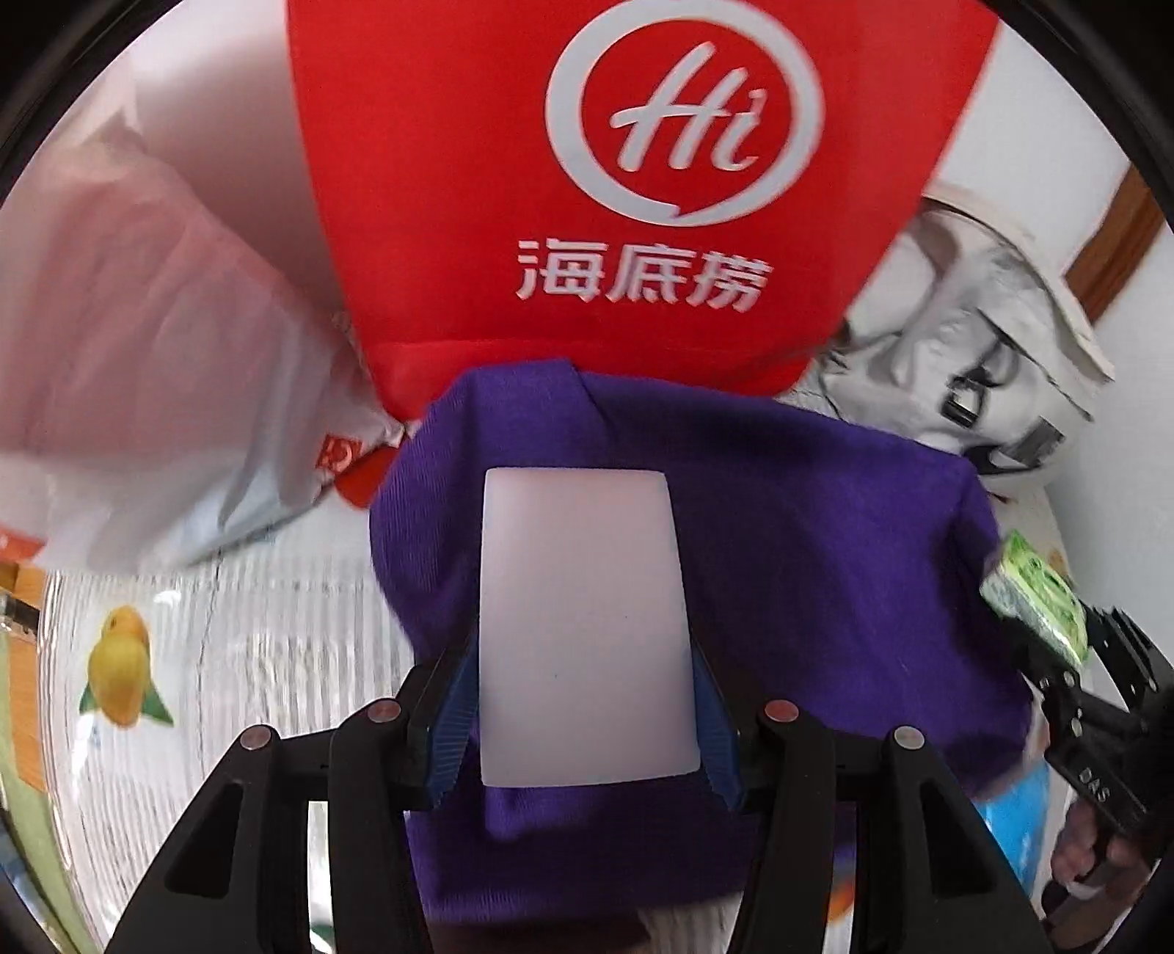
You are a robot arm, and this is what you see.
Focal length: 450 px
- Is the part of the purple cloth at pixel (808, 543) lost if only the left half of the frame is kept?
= yes
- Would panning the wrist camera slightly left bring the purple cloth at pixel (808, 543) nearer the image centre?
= no
